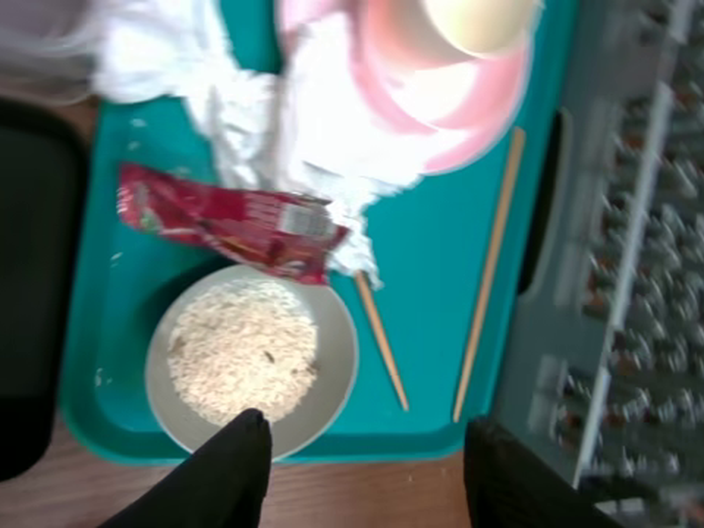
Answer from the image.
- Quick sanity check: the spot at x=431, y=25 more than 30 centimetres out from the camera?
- no
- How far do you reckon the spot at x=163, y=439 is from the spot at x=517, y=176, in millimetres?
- around 319 millimetres
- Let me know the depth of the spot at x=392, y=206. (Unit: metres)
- around 0.346 metres
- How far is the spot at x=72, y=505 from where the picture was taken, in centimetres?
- around 29.5 centimetres
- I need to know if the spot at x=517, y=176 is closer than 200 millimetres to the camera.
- no
